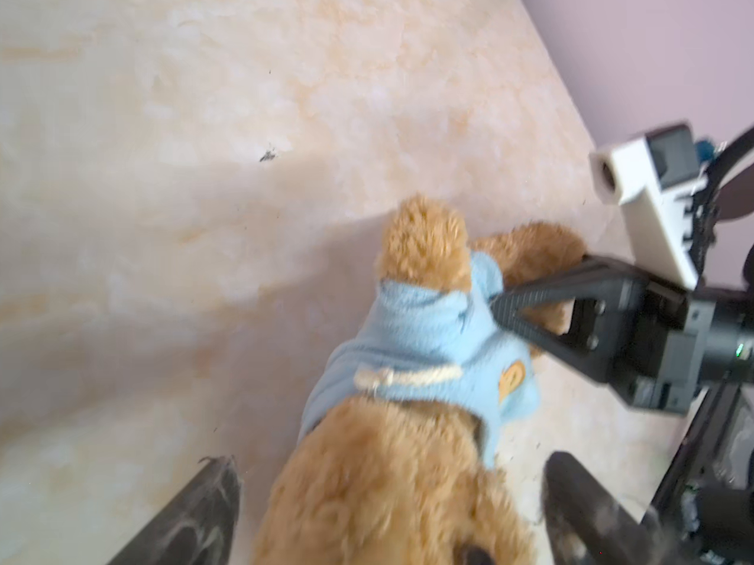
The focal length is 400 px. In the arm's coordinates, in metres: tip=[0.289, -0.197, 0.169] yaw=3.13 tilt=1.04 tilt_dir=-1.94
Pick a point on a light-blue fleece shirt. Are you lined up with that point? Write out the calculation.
Light-blue fleece shirt: pixel (430, 335)
Spot straight below the gripper: (229, 476)
Gap right in the picture ≈ 0.065 m
Gap up in the picture ≈ 0.059 m
Picture right, in the arm's axes = (cos(yaw), sin(yaw)) = (cos(3.13), sin(3.13)) = (-1.000, 0.012)
Picture up, in the arm's axes = (-sin(yaw), cos(yaw)) = (-0.012, -1.000)
Move = gap right · picture right + gap up · picture up = 0.065 · (-1.000, 0.012) + 0.059 · (-0.012, -1.000) = (-0.066, -0.058) m
New position = tip + move = (0.289, -0.197) + (-0.066, -0.058) = (0.223, -0.255) m
Distance to move = √((-0.066)² + (-0.058)²) = 0.088 m
Lined up (within 0.02 m)? 0.088 ≥ 0.02, so no
